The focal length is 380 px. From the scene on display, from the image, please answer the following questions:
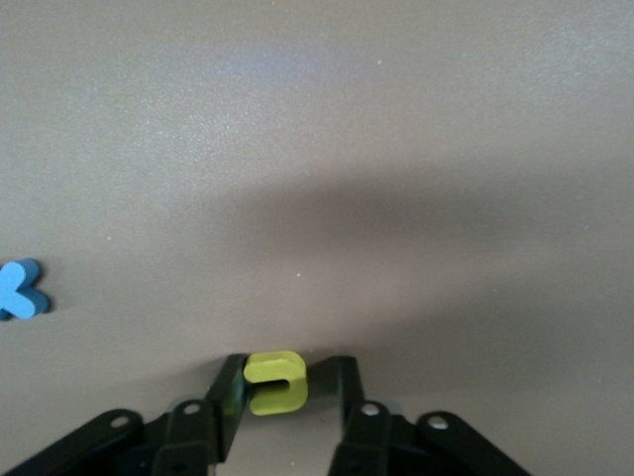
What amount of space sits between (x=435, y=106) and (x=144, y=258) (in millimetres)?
124

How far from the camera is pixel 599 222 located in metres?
0.148

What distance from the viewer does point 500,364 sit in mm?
157

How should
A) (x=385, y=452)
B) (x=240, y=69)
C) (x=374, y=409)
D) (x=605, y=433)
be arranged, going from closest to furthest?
(x=385, y=452), (x=374, y=409), (x=240, y=69), (x=605, y=433)

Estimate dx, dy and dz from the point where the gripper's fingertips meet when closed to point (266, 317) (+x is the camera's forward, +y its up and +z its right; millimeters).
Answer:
(-12, 29, -10)

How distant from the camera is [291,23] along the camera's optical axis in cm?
13.5

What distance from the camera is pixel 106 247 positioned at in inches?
5.75

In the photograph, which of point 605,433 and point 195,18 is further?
point 605,433

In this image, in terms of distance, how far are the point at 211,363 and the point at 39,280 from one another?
0.074m

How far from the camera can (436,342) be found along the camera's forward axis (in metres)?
0.155

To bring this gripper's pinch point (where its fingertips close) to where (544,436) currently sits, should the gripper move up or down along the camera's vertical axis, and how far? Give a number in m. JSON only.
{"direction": "down", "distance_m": 0.025}

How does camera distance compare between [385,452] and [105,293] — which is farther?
[105,293]

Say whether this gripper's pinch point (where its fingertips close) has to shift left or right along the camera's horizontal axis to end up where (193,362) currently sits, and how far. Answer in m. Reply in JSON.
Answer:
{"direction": "left", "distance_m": 0.040}

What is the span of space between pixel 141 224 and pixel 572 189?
165mm

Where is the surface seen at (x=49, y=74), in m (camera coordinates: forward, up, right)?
(0.136, 0.059, -0.097)

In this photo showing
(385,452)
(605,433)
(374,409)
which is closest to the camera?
(385,452)

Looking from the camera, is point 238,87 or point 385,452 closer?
point 385,452

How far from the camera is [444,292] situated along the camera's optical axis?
152 millimetres

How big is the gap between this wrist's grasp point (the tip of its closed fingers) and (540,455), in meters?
0.112

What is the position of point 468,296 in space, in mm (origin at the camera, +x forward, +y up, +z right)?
(152, -22, 59)

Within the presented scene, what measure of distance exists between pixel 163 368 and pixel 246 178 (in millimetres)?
84

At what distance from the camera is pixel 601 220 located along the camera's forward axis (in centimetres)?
14.8

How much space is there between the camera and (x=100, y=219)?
0.144 metres

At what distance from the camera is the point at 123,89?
13.7cm

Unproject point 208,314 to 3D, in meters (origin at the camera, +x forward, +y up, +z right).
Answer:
(0.151, -0.030, -0.044)

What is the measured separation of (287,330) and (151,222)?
67 mm

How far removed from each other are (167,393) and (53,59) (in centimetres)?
13.3
